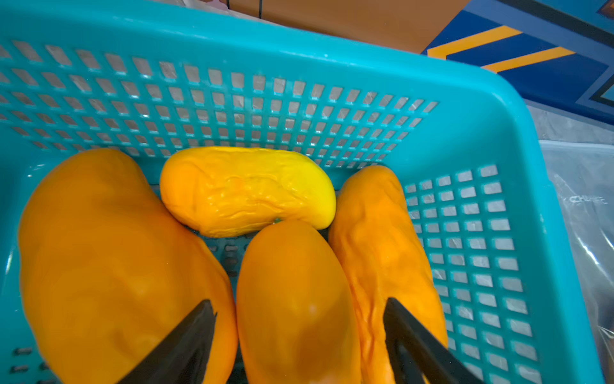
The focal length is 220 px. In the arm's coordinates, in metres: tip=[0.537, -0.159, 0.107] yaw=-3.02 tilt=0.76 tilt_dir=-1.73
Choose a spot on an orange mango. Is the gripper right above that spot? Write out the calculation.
Orange mango: pixel (292, 266)
Going straight down, the gripper lands at: (298, 307)
Error right in the picture ≈ -0.002 m
Error up in the picture ≈ 0.016 m
Picture right, in the arm's axes = (cos(yaw), sin(yaw)) = (cos(-3.02), sin(-3.02)) = (-0.993, -0.121)
Picture up, in the arm's axes = (-sin(yaw), cos(yaw)) = (0.121, -0.993)
Move = error right × picture right + error up × picture up = -0.002 × (-0.993, -0.121) + 0.016 × (0.121, -0.993) = (0.004, -0.016) m
Goal = tip + move = (0.537, -0.159) + (0.004, -0.016) = (0.541, -0.175) m
Length of the move = √(0.004² + (-0.016)²) = 0.016 m
Lined up (within 0.02 m)? 0.016 < 0.02, so yes
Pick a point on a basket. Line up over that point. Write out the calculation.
Basket: pixel (482, 99)
Going straight down, the gripper lands at: (298, 307)
Error right in the picture ≈ 0.105 m
Error up in the picture ≈ 0.103 m
Picture right, in the arm's axes = (cos(yaw), sin(yaw)) = (cos(-3.02), sin(-3.02)) = (-0.993, -0.121)
Picture up, in the arm's axes = (-sin(yaw), cos(yaw)) = (0.121, -0.993)
Move = error right × picture right + error up × picture up = 0.105 × (-0.993, -0.121) + 0.103 × (0.121, -0.993) = (-0.092, -0.115) m
Goal = tip + move = (0.537, -0.159) + (-0.092, -0.115) = (0.445, -0.274) m
Length of the move = √((-0.092)² + (-0.115)²) = 0.147 m
Already lined up (within 0.02 m)? 0.147 ≥ 0.02, so no
